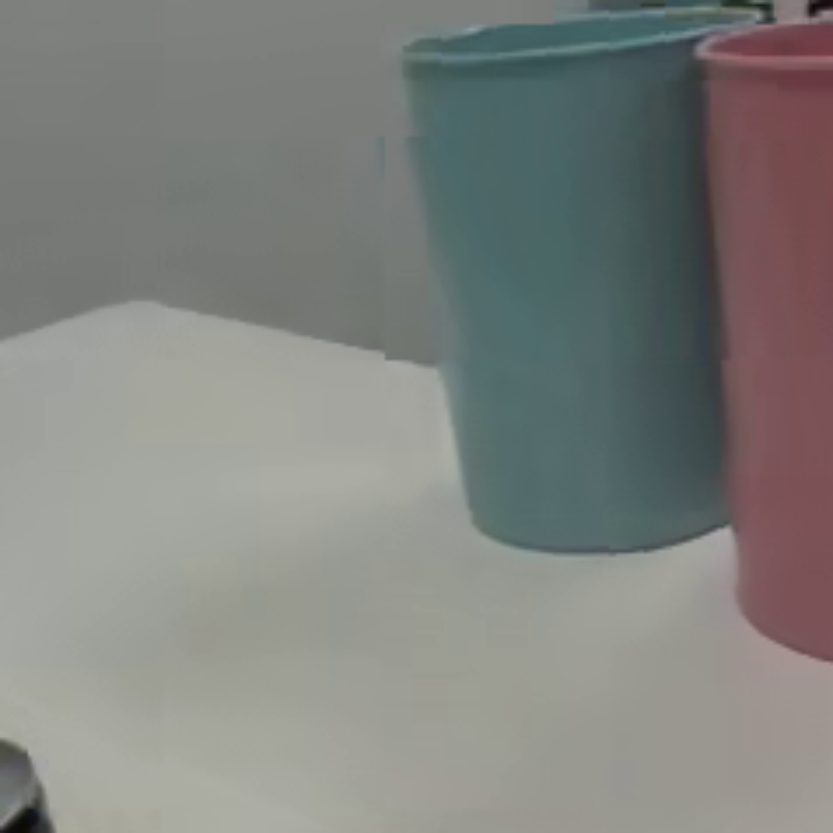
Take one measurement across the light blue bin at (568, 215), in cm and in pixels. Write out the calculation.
Real size ≈ 26.5 cm
Edge pixels: (570, 19), (570, 551)
Size in pixels = 551 − 19 = 532 px
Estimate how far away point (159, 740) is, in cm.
52.4
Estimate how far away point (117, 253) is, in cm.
167.0
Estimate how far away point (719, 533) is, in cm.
64.8
